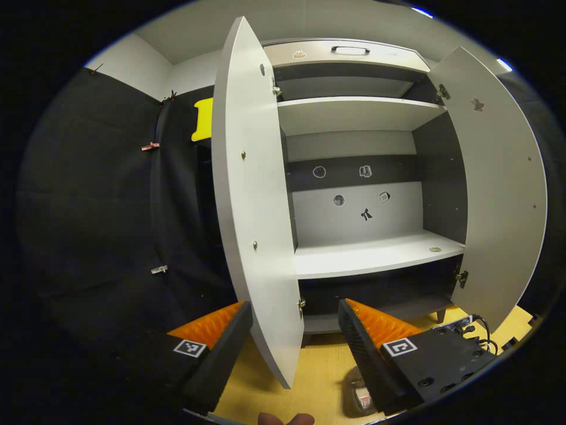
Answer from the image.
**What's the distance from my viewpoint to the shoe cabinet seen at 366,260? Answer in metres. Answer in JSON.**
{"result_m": 0.414}

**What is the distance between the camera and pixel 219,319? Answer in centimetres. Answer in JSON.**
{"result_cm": 11.1}

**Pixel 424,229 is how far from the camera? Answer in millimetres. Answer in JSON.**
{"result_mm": 560}

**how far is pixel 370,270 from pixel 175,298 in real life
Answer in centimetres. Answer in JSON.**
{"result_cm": 97.7}

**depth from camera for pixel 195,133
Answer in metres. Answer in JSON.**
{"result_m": 0.875}

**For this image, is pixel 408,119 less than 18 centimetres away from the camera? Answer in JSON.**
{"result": false}

